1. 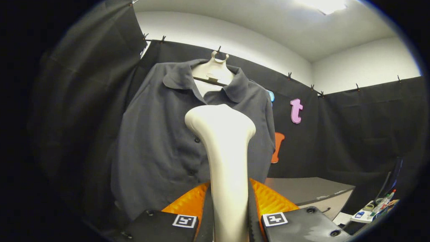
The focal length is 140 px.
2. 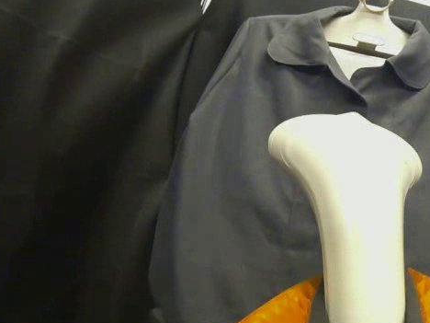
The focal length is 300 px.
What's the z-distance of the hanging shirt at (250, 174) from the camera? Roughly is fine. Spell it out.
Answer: thirty-nine centimetres
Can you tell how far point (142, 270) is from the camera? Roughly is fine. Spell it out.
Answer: one hundred centimetres
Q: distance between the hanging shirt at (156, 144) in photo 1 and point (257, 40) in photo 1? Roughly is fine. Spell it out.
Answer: two hundred seventy-four centimetres
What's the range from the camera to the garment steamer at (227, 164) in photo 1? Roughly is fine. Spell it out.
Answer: eleven centimetres
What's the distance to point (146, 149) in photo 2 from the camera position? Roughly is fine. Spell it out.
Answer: one hundred eight centimetres
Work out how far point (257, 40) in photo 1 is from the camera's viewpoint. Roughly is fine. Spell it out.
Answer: two hundred eleven centimetres
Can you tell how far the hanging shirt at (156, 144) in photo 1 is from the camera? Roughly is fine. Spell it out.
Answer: thirty-two centimetres
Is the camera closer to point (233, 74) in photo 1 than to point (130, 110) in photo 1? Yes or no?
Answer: no
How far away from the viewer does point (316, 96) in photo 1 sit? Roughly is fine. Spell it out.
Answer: one hundred thirty-nine centimetres
